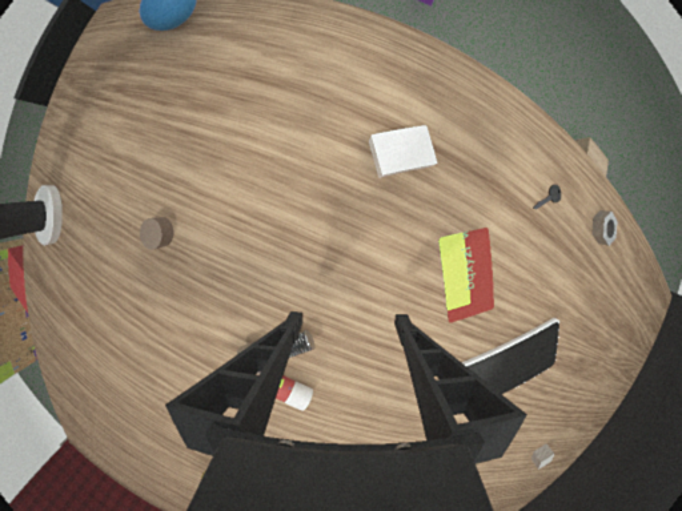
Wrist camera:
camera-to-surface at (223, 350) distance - 240 mm
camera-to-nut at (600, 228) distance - 203 mm
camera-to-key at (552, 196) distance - 208 mm
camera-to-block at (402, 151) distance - 187 mm
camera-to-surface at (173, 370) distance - 247 mm
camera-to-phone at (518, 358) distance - 236 mm
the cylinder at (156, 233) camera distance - 197 mm
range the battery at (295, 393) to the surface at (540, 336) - 283 mm
